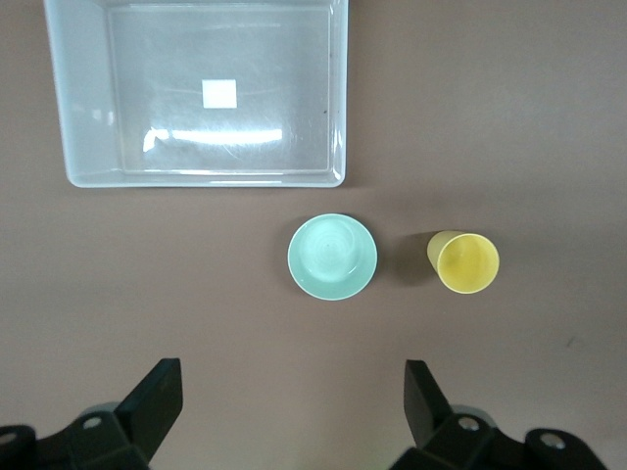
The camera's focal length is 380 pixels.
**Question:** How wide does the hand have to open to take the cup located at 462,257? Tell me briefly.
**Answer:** Close to 8.1 cm.

